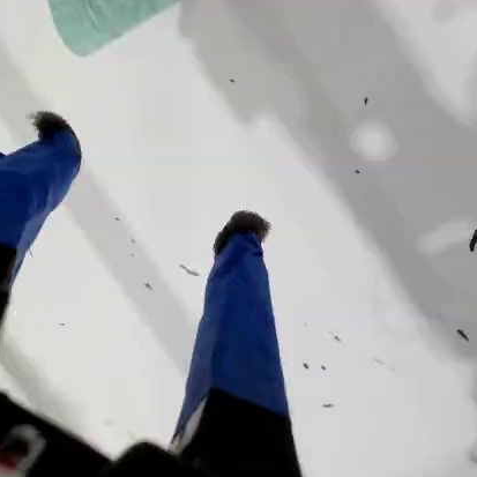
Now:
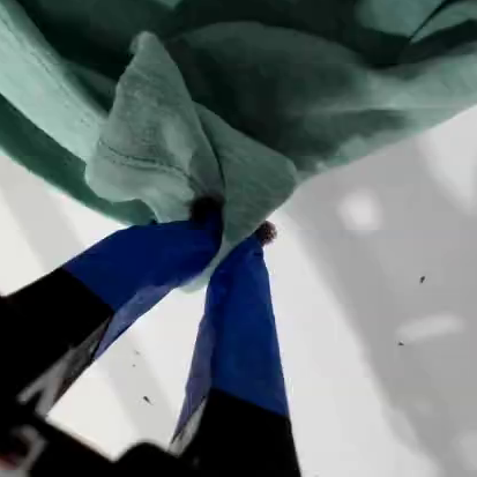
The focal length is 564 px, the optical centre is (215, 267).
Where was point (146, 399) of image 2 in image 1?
[148, 286]
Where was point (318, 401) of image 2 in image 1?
[295, 245]
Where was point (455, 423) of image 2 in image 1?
[417, 233]
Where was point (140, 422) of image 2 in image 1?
[145, 313]
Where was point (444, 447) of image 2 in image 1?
[412, 263]
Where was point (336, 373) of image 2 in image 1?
[307, 210]
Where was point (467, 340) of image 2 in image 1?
[413, 141]
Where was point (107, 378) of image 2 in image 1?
[110, 273]
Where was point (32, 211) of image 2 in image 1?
[22, 113]
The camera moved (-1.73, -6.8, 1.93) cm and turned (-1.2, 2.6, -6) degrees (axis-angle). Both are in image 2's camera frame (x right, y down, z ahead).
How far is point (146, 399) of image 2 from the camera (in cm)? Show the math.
In image 1: (148, 286)
Lens distortion: small
Corrected for the turn = (148, 286) rotated by (1.2, -2.6, 6) degrees = (121, 266)
Shift in y = 266 - 399 = -133 px
Pixels from centre = 266 - 267 = -1 px
Depth = (focal length * move down - pixels from centre * move ahead) / shift = (564 * (-6.8) - (-1) * 1.93) / (-133) = (-3835.2 - (-1.93)) / (-133) = -3833.27 / (-133) = 28.8 cm
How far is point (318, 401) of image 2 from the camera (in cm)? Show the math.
In image 1: (295, 245)
Lens distortion: small
Corrected for the turn = (295, 245) rotated by (1.2, -2.6, 6) degrees = (272, 240)
Shift in y = 240 - 401 = -161 px
Pixels from centre = 240 - 267 = -27 px
Depth = (focal length * move down - pixels from centre * move ahead) / shift = (564 * (-6.8) - (-27) * 1.93) / (-161) = (-3835.2 - (-52.11)) / (-161) = -3783.09 / (-161) = 23.5 cm
